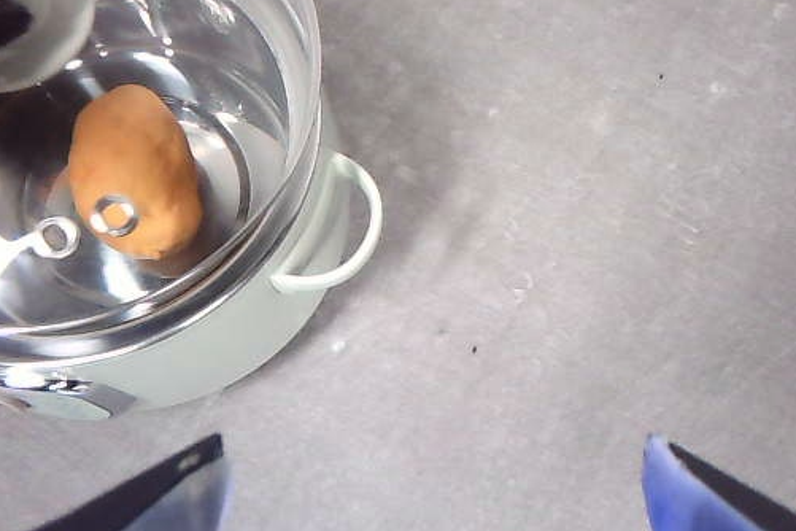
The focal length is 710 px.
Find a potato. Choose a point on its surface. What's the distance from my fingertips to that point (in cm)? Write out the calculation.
Where the fingertips would meet: pixel (437, 452), depth ≈ 13.4 cm
Potato: pixel (134, 172), depth ≈ 36.0 cm
Forward = object depth - fingertip depth = 36.0 - 13.4 = 22.6 cm
Right of the fingertips ≈ -15.2 cm
Down from the fingertips ≈ -9.7 cm
Distance = √(forward² + right² + down²) = √(22.6² + (-15.2)² + (-9.7)²) = 28.9 cm
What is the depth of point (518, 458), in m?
0.439
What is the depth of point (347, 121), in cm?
48.9
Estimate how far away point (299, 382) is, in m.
0.445
